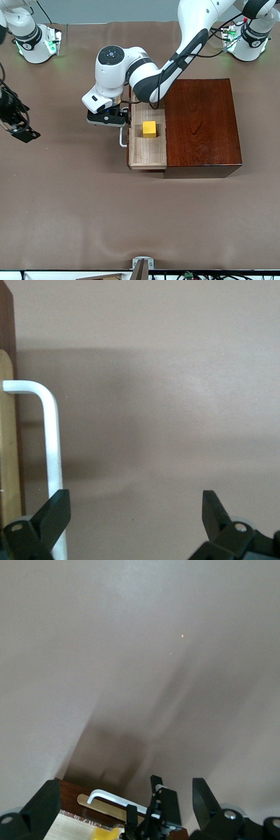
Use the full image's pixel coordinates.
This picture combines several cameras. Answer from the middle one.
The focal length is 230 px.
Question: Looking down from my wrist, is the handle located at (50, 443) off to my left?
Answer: Yes

